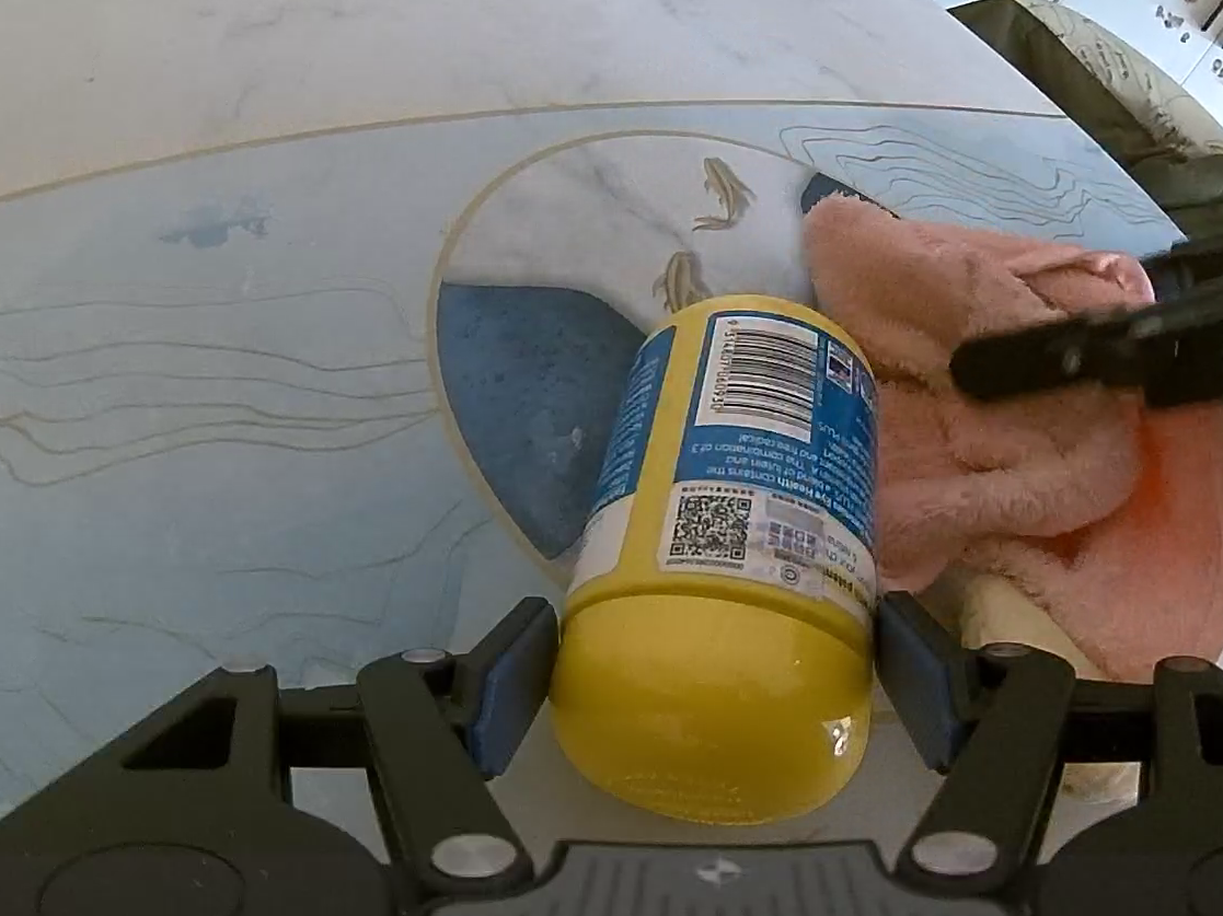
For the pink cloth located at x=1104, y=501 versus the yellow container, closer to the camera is the yellow container.
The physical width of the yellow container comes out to 5.3cm.
